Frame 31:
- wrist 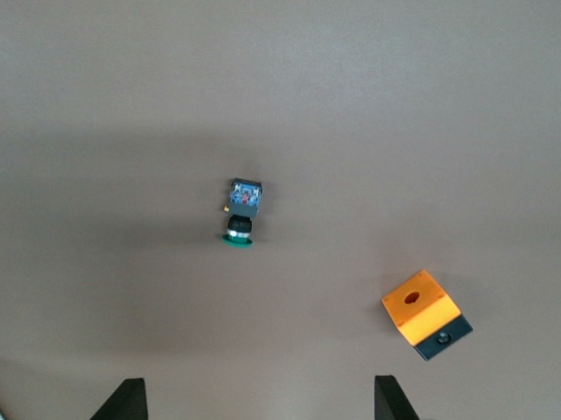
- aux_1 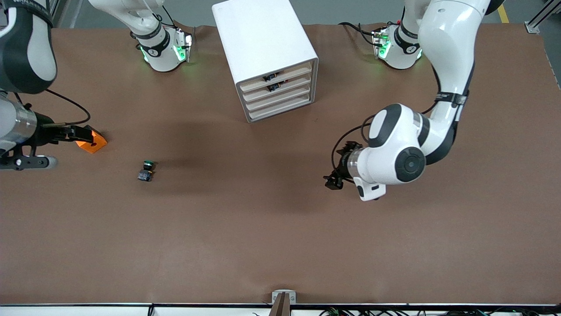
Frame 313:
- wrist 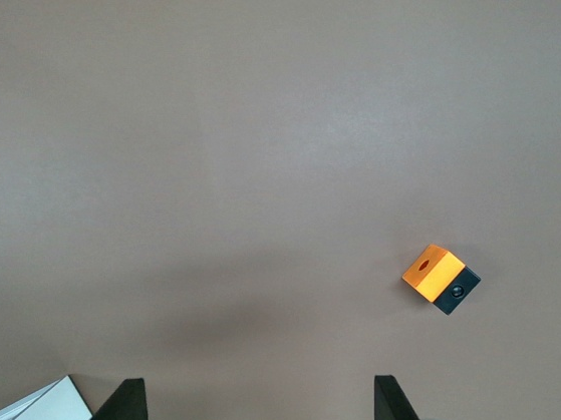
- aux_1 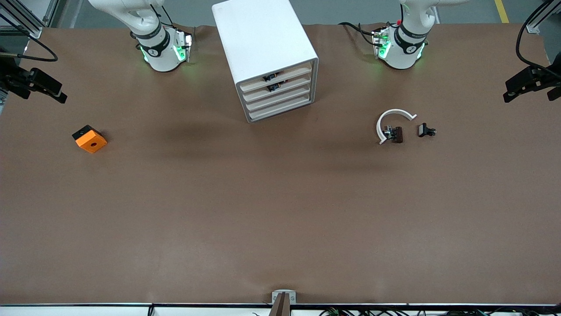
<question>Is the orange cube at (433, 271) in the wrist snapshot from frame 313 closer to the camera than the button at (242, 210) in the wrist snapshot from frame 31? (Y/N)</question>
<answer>N.</answer>
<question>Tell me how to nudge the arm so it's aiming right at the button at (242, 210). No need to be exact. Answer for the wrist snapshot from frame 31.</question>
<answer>Left by 38 millimeters, up by 63 millimeters.</answer>
